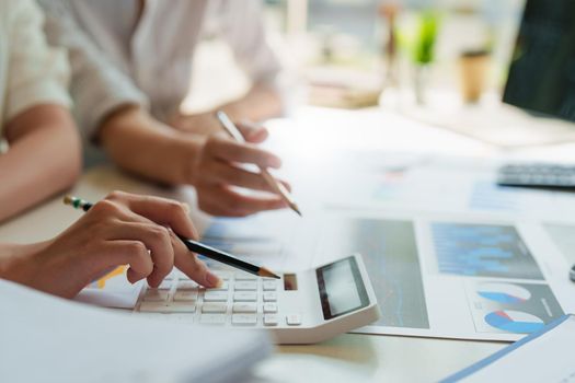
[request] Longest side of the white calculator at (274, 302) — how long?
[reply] around 6.5 inches
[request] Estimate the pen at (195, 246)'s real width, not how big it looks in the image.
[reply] around 0.3 inches
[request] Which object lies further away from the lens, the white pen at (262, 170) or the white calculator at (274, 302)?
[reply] the white pen
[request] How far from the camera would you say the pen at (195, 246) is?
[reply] around 30.7 inches
